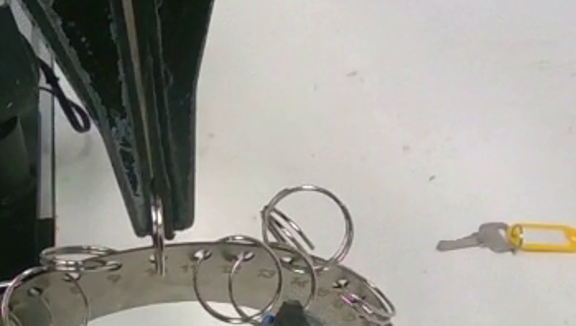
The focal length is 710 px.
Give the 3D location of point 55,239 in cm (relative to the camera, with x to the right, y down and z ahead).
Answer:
(-16.0, 5.2, 47.0)

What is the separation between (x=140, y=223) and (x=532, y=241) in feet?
1.276

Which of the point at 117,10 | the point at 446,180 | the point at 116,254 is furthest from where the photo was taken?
the point at 446,180

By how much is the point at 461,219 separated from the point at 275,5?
30.0cm

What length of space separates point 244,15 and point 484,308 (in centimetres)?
36.4

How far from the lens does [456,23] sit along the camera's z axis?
70.2 centimetres

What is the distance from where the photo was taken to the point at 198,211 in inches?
19.71

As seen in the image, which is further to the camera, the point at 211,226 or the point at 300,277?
the point at 211,226

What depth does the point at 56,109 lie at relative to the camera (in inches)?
22.45

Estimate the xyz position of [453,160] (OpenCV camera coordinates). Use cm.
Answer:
(11.6, 0.0, 56.2)

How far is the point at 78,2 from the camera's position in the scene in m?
0.134

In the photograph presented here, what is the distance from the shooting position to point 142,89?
0.149 metres

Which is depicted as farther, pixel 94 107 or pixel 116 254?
pixel 116 254

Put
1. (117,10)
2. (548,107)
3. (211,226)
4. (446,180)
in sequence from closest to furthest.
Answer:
(117,10), (211,226), (446,180), (548,107)

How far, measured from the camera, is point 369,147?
56.6 centimetres

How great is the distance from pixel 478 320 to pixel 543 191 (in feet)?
0.429

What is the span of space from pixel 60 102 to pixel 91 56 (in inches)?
16.54

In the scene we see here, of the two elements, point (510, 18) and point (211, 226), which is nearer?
point (211, 226)

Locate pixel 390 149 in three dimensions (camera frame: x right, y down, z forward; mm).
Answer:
(73, -9, 566)

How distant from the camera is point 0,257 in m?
0.448

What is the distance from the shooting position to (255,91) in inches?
23.98

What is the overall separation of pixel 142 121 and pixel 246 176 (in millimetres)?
379

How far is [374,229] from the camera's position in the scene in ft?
1.649
